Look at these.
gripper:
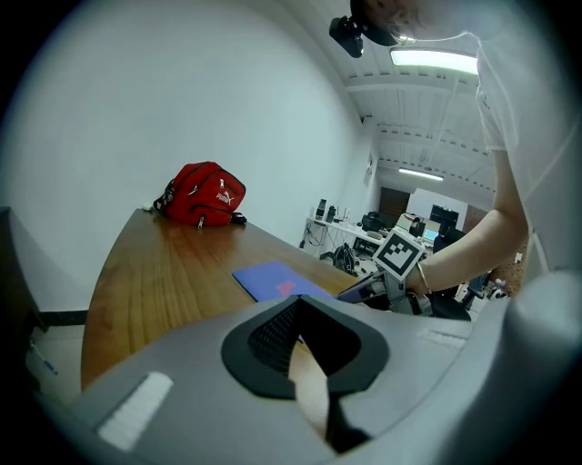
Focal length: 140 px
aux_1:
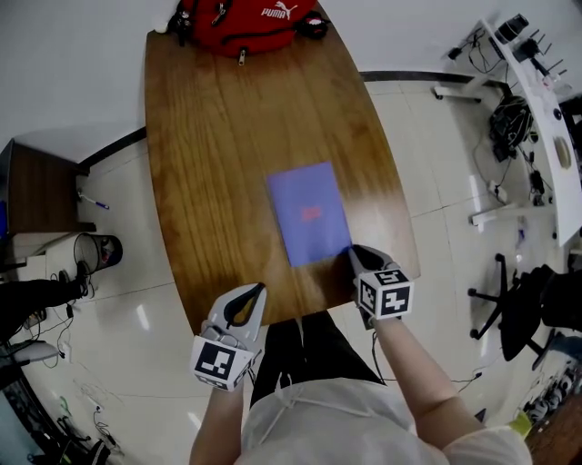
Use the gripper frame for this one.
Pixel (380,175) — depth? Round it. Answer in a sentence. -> Seen from the camera, pixel (380,175) lies at a depth of 4.10 meters.
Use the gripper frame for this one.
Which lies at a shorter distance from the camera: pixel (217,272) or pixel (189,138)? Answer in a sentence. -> Of the two, pixel (217,272) and pixel (189,138), the one nearest the camera is pixel (217,272).
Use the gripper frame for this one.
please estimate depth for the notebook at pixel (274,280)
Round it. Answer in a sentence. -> The camera depth at the notebook at pixel (274,280) is 0.31 meters.
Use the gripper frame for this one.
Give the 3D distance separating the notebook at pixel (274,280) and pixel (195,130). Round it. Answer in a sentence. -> In the real scene, the notebook at pixel (274,280) and pixel (195,130) are separated by 0.85 meters, point to point.
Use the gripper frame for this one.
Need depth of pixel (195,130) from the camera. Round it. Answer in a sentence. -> Pixel (195,130) is at a depth of 0.55 meters.
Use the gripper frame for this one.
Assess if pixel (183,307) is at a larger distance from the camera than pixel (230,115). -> No
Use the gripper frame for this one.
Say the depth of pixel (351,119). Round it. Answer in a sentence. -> The camera's distance to pixel (351,119) comes out to 1.69 meters.
